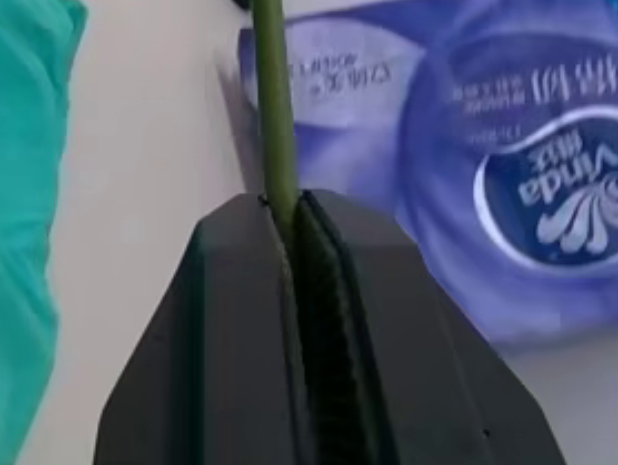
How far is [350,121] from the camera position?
0.551 metres

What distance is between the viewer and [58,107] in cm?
38.2

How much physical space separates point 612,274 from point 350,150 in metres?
0.166

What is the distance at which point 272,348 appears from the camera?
7.1cm

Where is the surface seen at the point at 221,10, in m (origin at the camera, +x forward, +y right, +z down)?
(0.633, -0.064, -0.164)

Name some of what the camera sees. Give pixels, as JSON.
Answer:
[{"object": "wire hanger", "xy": [267, 72]}]

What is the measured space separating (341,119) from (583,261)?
164 mm

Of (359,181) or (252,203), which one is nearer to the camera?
(252,203)

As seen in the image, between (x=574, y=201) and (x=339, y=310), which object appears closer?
(x=339, y=310)

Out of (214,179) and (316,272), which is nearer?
(316,272)

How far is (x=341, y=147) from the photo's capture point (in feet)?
1.791

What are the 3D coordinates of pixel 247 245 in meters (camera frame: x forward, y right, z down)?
(0.083, -0.006, 0.001)

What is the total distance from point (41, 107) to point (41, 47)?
3.6cm

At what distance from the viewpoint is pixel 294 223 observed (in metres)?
0.096

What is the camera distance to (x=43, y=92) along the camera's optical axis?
1.211 ft

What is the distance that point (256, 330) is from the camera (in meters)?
0.073

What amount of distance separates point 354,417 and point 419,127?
49.5cm

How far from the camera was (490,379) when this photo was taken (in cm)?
7.4
